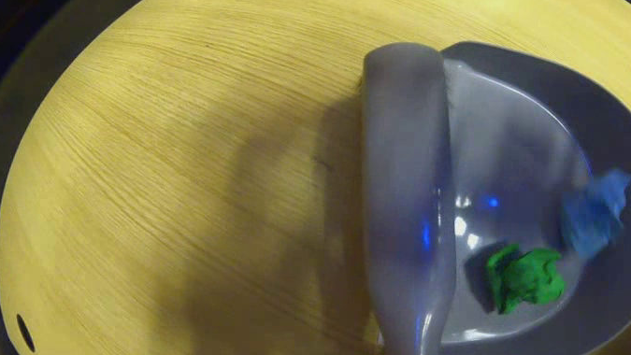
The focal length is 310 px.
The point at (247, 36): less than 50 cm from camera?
yes
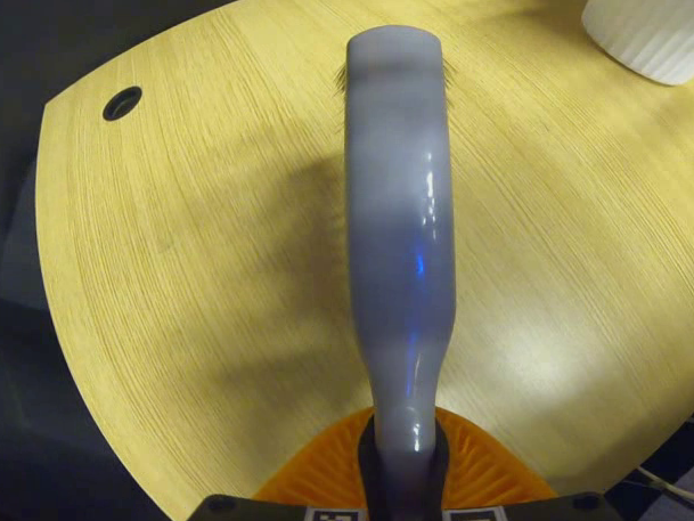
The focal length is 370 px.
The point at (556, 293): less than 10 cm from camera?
no
